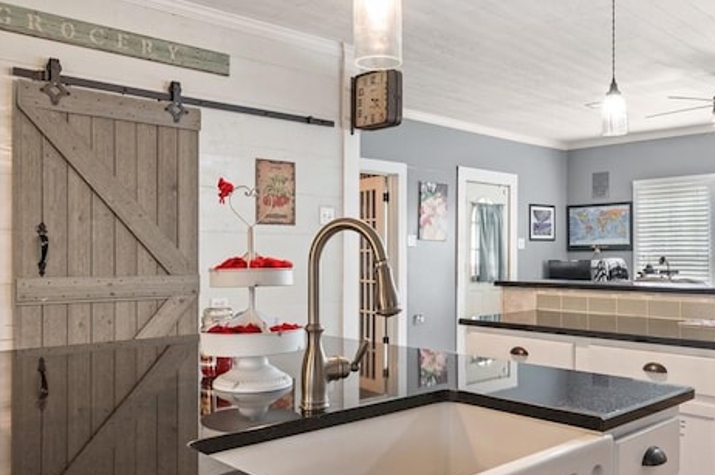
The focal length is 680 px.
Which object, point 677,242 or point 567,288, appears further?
point 677,242

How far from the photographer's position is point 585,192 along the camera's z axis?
755cm

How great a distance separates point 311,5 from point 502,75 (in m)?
1.79

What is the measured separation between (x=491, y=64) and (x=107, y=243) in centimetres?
273

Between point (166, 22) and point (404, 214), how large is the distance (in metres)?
2.84

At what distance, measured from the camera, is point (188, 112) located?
3.61 meters

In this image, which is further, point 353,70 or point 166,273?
point 353,70

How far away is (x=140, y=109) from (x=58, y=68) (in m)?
0.40

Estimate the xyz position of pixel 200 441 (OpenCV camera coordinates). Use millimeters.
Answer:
(-239, 312, 1036)

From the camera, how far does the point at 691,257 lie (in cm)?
668

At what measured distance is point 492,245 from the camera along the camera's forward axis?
266 inches

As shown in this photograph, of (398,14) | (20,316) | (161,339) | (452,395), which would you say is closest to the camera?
(452,395)

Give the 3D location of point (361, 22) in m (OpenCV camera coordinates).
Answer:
(0.01, -0.58, 1.88)

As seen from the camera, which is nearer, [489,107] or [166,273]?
[166,273]

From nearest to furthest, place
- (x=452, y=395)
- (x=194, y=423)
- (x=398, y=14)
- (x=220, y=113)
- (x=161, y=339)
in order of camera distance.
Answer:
(x=194, y=423) → (x=452, y=395) → (x=398, y=14) → (x=161, y=339) → (x=220, y=113)

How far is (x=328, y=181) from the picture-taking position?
4.24 meters

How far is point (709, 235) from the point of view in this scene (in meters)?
6.57

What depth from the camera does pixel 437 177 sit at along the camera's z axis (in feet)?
20.4

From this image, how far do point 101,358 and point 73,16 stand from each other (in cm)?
207

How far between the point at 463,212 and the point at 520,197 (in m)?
1.02

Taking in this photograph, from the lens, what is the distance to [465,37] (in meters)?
4.04

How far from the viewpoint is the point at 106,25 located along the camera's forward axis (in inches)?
133

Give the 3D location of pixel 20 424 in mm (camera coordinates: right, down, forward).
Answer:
(-559, 313, 1148)
